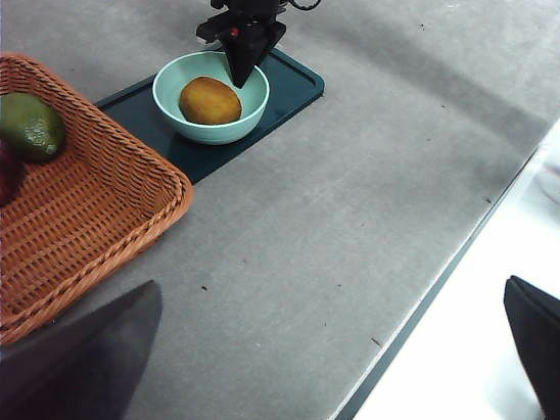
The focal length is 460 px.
how far ahead of the gripper tips is the green fruit along its axis -> Approx. 316 millimetres
Could you work out how far sideways the hand has to go to line up with the green fruit? -> 280 millimetres to the left
